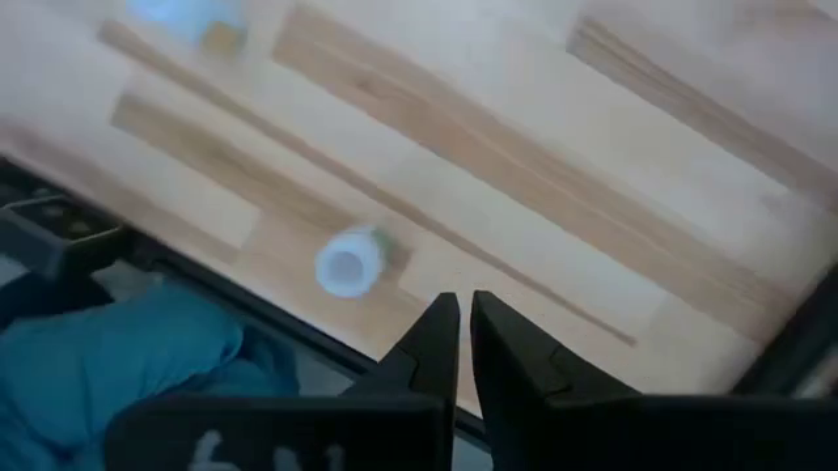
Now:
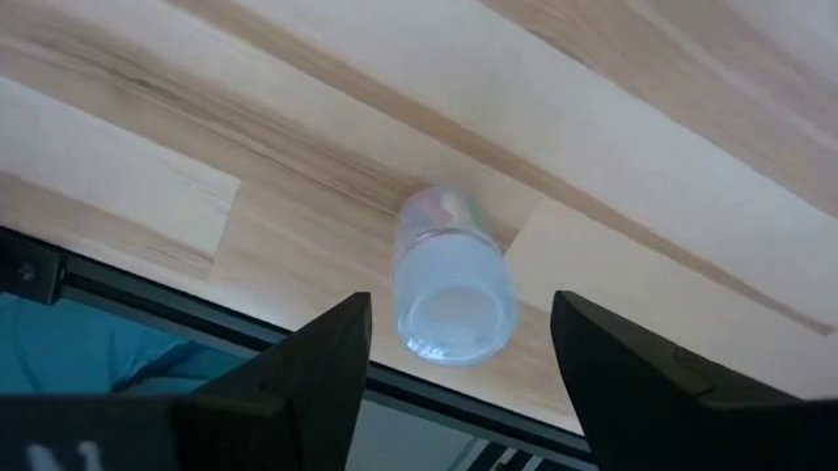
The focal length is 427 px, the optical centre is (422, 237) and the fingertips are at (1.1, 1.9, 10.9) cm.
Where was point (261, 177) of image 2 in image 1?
[273, 209]
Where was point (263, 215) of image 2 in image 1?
[270, 230]
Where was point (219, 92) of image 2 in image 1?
[259, 164]
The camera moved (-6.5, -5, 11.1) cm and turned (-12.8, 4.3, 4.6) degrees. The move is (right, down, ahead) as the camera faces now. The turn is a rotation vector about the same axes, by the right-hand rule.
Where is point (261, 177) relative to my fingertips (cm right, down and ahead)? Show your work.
Same point in image 1: (273, 209)
Lens distortion: small
Corrected for the turn = (273, 209) rotated by (12.8, -4.3, -4.6) degrees = (223, 122)
Disparity in y = 122 - 177 = -55 px
Pixels from centre = 122 - 237 = -115 px
Depth = (focal length * move down - pixels from centre * move ahead) / disparity = (427 * (-5) - (-115) * 11.1) / (-55) = (-2135 - (-1276.5)) / (-55) = -858.5 / (-55) = 15.6 cm
Right of the camera = (x - centre x) * depth / focal length = (261 - 422) * 15.6 / 427 = -5.9 cm
Down from the camera = (y - centre y) * depth / focal length = (177 - 237) * 15.6 / 427 = -2.2 cm
From the fingertips = (right, down, depth) - fingertips = (-5.9, -2.2, 15.6) - (1.1, 1.9, 10.9) = (-7.0, -4.1, 4.7) cm
Is that point where the fingertips would close? no
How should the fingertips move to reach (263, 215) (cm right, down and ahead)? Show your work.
Same point in image 1: (270, 230)
Lens distortion: small
Corrected for the turn = (270, 230) rotated by (12.8, -4.3, -4.6) degrees = (224, 145)
Disparity in y = 145 - 215 = -70 px
Pixels from centre = 145 - 237 = -92 px
Depth = (focal length * move down - pixels from centre * move ahead) / disparity = (427 * (-5) - (-92) * 11.1) / (-70) = (-2135 - (-1021.2)) / (-70) = -1113.8 / (-70) = 15.9 cm
Right of the camera = (x - centre x) * depth / focal length = (263 - 422) * 15.9 / 427 = -5.9 cm
Down from the camera = (y - centre y) * depth / focal length = (215 - 237) * 15.9 / 427 = -0.8 cm
From the fingertips = (right, down, depth) - fingertips = (-5.9, -0.8, 15.9) - (1.1, 1.9, 10.9) = (-7.0, -2.7, 5.0) cm
Is that point where the fingertips would close? no
